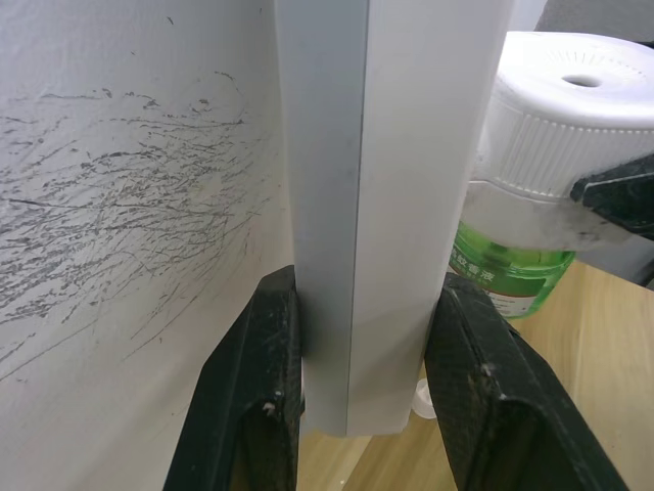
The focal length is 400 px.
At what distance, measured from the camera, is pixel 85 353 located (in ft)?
0.396

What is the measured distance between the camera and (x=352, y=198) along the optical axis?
0.212ft

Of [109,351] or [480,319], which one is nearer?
[480,319]

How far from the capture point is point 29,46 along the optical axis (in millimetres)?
77

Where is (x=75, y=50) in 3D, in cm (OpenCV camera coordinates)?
(-5.3, -4.0, 8.5)

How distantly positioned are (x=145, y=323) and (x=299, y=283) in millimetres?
88

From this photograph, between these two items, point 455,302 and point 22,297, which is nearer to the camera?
point 455,302

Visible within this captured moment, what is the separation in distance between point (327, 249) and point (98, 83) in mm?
68

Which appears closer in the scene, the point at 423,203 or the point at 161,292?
the point at 423,203

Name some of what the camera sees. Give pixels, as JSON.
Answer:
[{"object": "green bottle", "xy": [509, 277]}]

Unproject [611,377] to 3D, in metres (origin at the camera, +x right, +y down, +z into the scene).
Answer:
(0.280, 0.132, 0.391)

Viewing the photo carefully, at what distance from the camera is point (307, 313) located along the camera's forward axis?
3.12 inches

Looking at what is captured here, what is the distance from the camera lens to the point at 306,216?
0.068 m

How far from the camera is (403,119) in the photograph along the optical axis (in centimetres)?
5.9

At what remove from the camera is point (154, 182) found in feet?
0.390

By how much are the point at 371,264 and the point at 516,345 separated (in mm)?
27

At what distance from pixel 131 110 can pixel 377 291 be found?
0.078 m

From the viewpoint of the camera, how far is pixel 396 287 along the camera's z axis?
7.2 centimetres
